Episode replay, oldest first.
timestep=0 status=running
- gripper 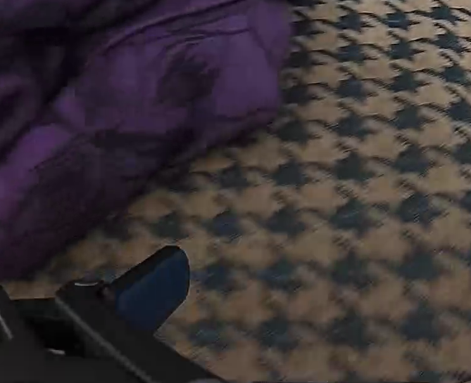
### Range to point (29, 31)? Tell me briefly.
Estimated at 0.189 metres.

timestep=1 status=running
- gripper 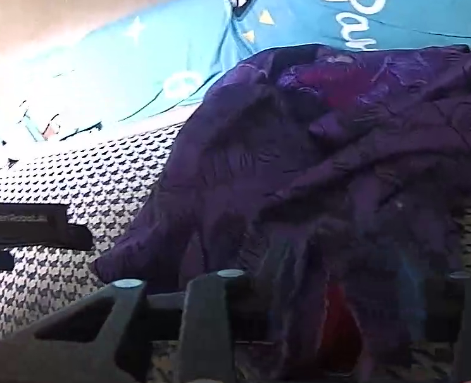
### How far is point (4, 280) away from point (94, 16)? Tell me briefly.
Close to 1.308 metres.

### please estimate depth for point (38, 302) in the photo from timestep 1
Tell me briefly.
It's 0.448 metres away.

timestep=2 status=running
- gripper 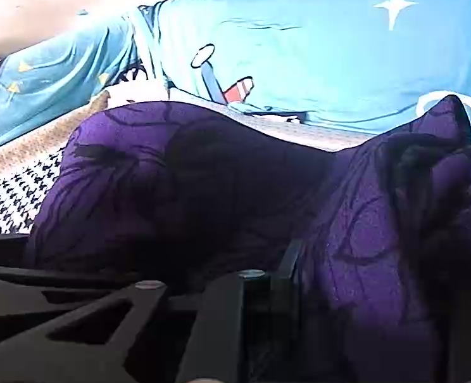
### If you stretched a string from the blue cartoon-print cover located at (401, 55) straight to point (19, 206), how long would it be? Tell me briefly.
About 0.504 metres apart.

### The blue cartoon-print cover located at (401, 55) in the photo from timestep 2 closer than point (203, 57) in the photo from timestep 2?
Yep.

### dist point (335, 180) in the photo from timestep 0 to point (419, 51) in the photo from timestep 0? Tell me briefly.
About 0.080 metres apart.

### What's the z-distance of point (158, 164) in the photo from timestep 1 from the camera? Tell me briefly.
It's roughly 0.607 metres from the lens.

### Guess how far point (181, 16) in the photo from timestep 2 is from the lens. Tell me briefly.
It's about 0.757 metres away.

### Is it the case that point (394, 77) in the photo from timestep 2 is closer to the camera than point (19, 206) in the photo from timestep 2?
Yep.

